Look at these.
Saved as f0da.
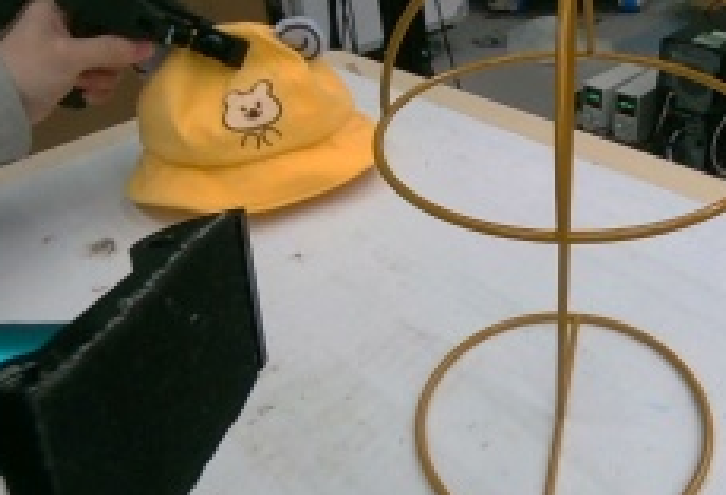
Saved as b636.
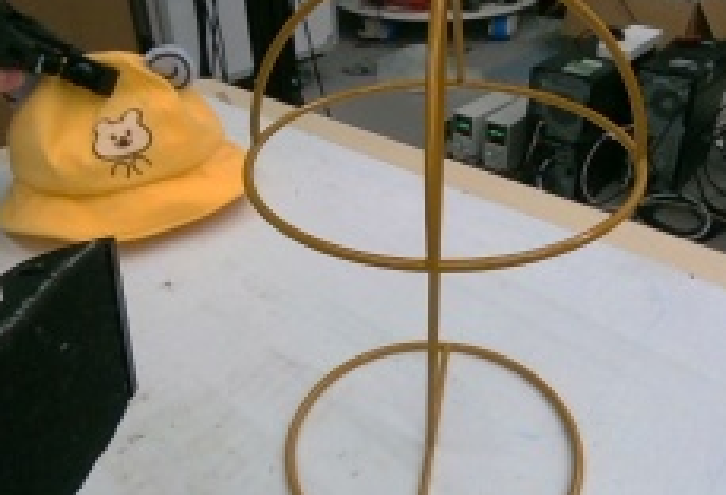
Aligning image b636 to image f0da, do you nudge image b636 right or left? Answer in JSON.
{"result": "right"}

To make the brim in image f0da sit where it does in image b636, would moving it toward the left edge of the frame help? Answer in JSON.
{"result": "yes"}

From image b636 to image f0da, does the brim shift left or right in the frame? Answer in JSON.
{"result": "right"}

